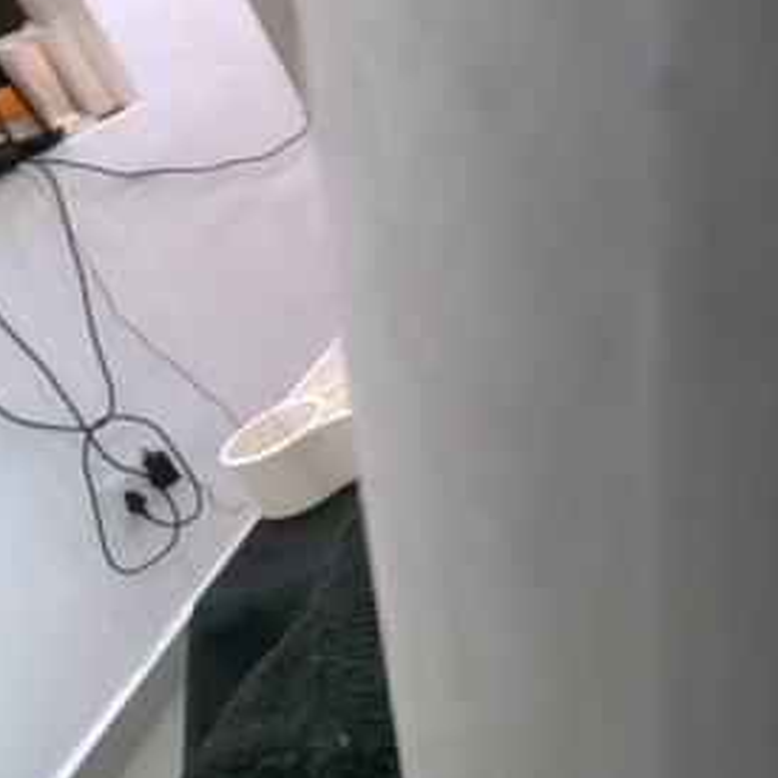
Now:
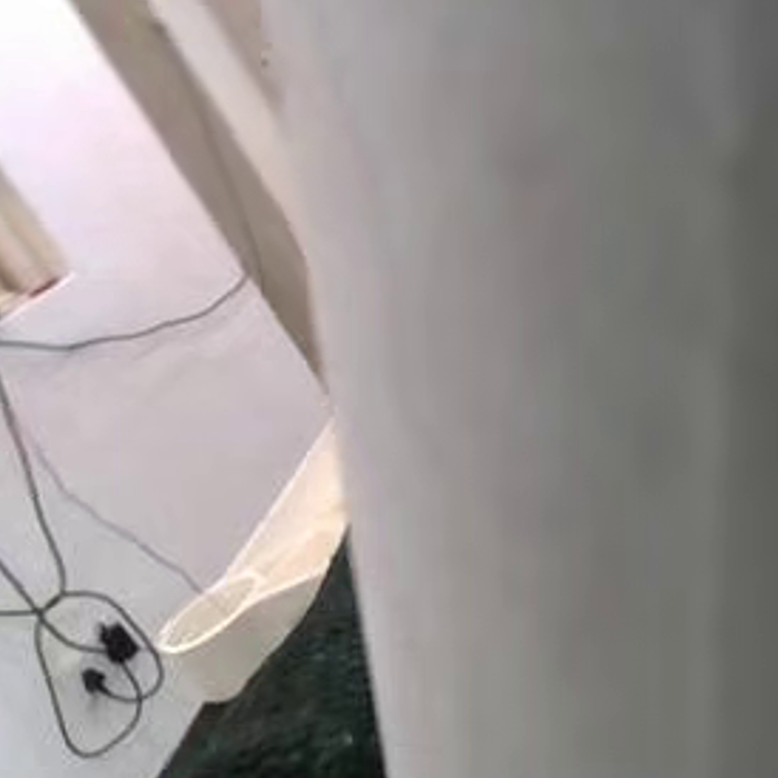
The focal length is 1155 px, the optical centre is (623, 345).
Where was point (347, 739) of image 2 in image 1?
on the gripper
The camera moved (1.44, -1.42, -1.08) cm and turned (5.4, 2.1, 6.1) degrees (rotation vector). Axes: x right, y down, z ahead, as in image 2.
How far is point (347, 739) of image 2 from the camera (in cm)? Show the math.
Same point in image 1: it moves with the camera, so can't triangulate
Estimated depth ≈ 7.1 cm
